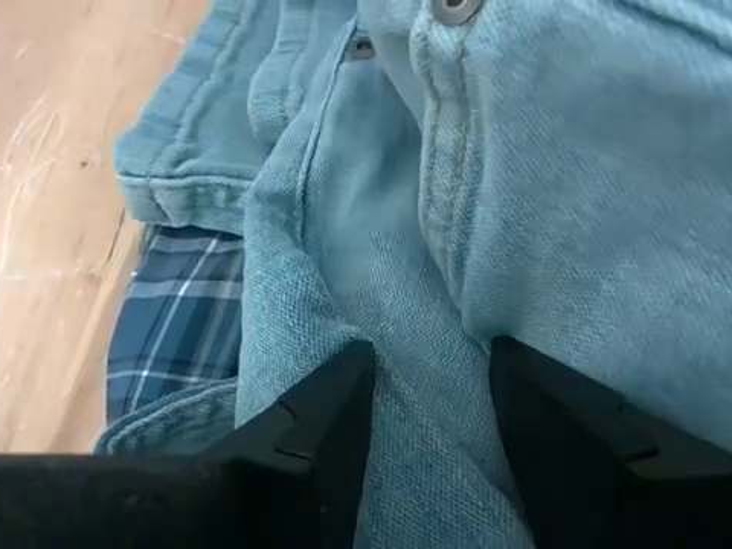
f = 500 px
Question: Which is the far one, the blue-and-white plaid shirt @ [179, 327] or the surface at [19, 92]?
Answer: That's the surface at [19, 92].

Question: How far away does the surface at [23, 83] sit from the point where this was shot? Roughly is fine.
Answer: 220 millimetres from the camera.

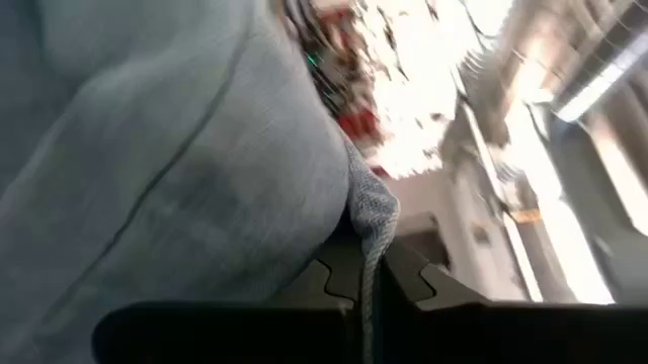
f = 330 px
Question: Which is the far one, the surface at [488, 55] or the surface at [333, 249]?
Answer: That's the surface at [488, 55].

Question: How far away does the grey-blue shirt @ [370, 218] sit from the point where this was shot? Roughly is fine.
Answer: 90 millimetres from the camera.

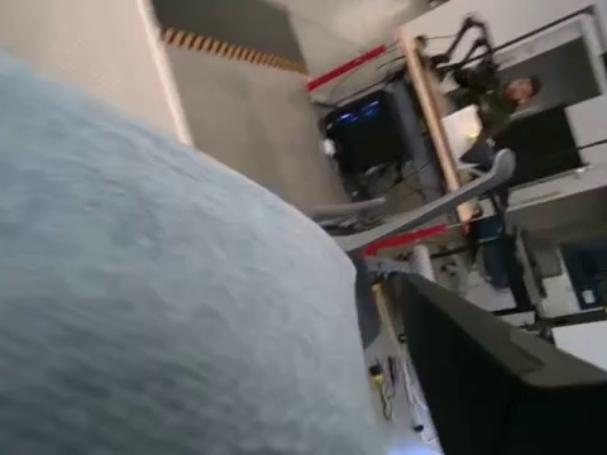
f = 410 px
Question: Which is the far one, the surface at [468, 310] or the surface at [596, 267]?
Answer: That's the surface at [596, 267].

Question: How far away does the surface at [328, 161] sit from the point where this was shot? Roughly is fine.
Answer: 2458 millimetres from the camera.

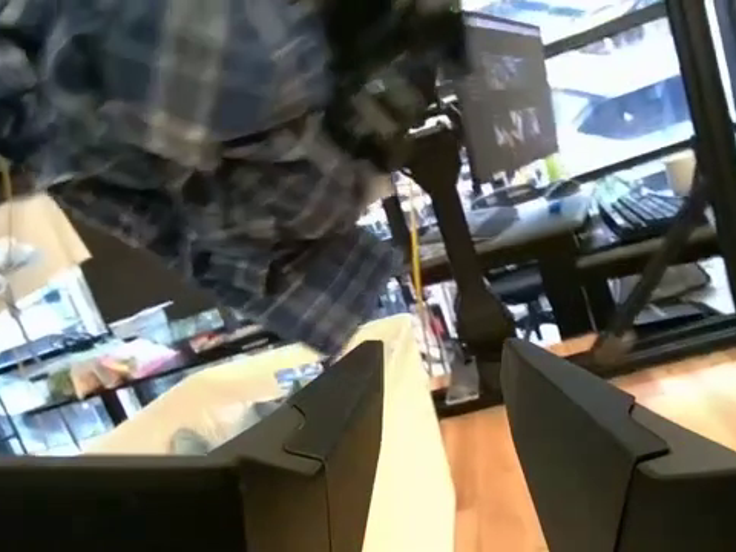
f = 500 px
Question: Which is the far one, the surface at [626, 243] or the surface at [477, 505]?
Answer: That's the surface at [626, 243].

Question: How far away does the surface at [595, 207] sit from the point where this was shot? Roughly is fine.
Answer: 1352 millimetres from the camera.

